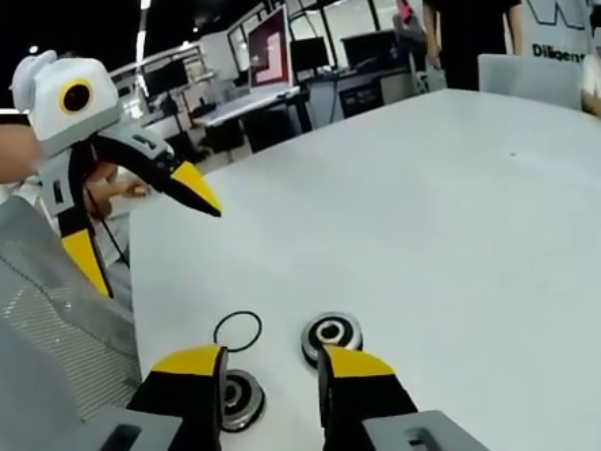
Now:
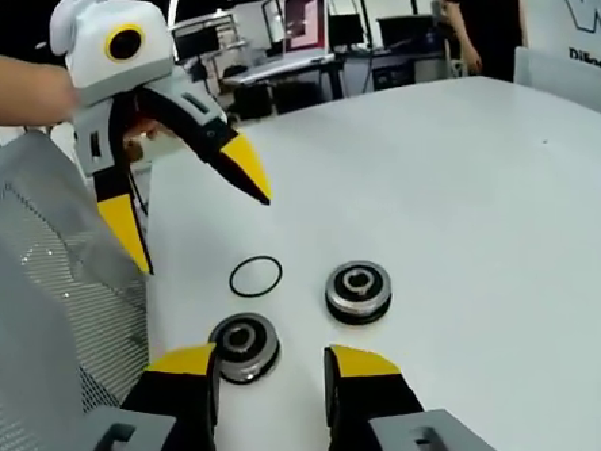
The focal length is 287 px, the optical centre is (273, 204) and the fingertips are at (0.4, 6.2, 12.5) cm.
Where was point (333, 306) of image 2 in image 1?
[310, 358]
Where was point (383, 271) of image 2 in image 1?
[353, 319]
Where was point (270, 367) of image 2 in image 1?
[258, 416]
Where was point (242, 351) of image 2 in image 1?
[232, 405]
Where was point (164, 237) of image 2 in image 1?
[147, 292]
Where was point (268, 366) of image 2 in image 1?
[257, 414]
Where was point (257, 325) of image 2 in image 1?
[242, 381]
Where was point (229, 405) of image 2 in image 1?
[226, 450]
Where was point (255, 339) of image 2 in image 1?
[241, 394]
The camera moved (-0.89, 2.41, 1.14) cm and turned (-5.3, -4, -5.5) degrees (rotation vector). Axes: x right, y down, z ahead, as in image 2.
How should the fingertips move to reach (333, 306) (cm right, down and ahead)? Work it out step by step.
Same point in image 1: (310, 358)
Lens distortion: too large to triangulate
Estimated depth: about 16.5 cm
Right of the camera: about 3.7 cm
Down from the camera: about 6.2 cm
Offset = (right, down, depth) - fingertips = (3.7, 6.2, 16.5) - (0.4, 6.2, 12.5) = (3.3, 0.0, 4.0) cm
Would the fingertips close on that exact spot? no
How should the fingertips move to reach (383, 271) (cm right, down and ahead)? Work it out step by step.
Same point in image 1: (353, 319)
Lens distortion: too large to triangulate
Estimated depth: about 16.9 cm
Right of the camera: about 7.0 cm
Down from the camera: about 4.2 cm
Offset = (right, down, depth) - fingertips = (7.0, 4.2, 16.9) - (0.4, 6.2, 12.5) = (6.6, -2.0, 4.4) cm
Would the fingertips close on that exact spot? no
